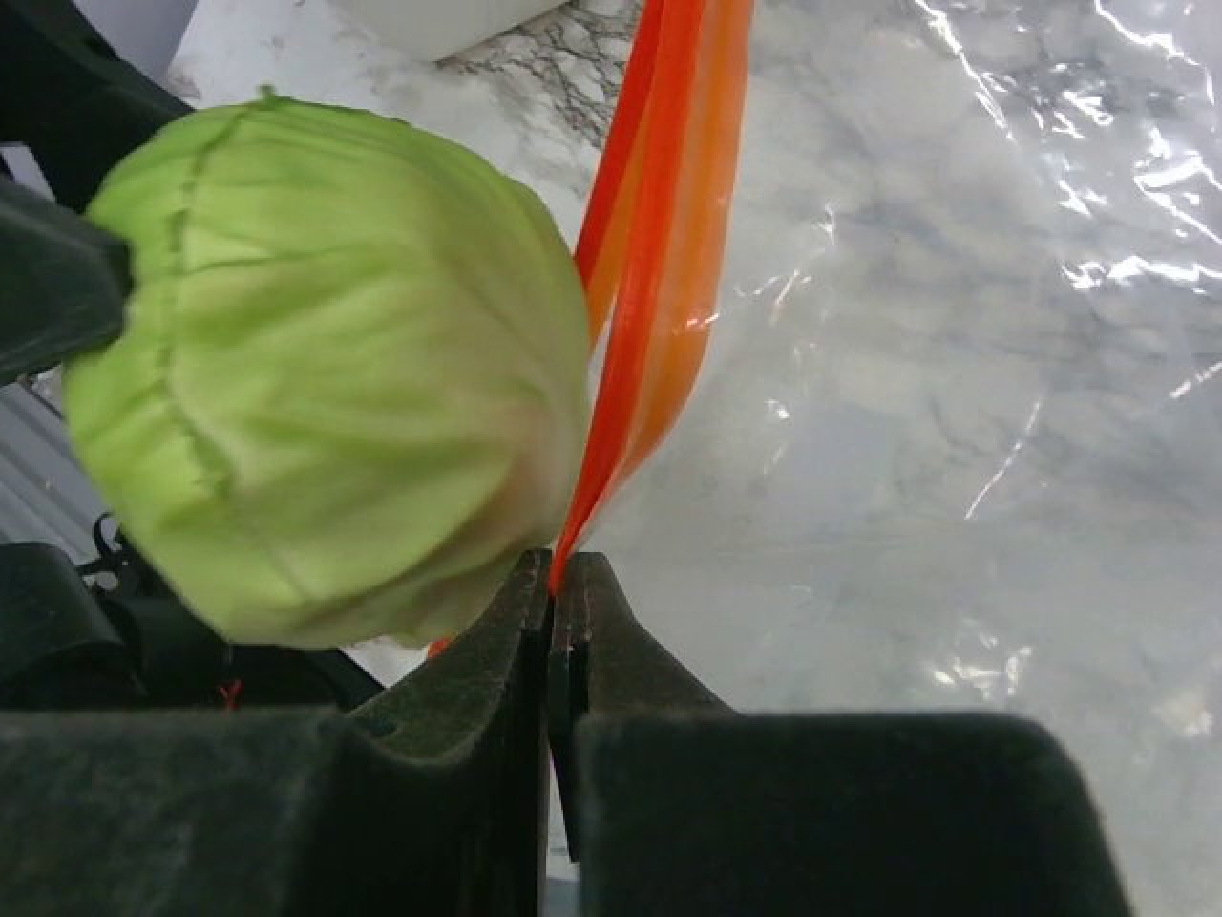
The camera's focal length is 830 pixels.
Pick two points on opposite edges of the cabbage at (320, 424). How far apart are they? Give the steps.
True size ≈ 8.7 cm
Edges: (286, 645), (369, 112)
Apparent size = √((369 − 286)² + (645 − 112)²) = 539 px
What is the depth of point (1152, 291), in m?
0.30
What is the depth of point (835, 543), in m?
0.34
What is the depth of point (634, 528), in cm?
37.5
